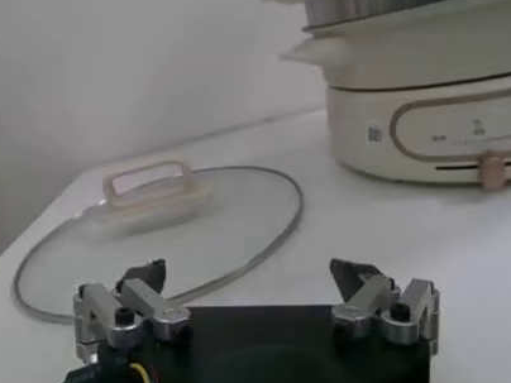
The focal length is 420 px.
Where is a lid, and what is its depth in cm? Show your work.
Pixel: (208, 219)
Opposite edges: (24, 259), (301, 208)
Size in the image = sqrt((301 - 24)^2 + (259 - 208)^2) = 282 px
Real size: about 29.1 cm
Distance from the camera = focal length * real size / size in the image = 420 * 29.1 / 282 = 43.3 cm
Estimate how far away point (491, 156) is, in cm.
31.0
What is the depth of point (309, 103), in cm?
73.9
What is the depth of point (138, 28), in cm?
70.0
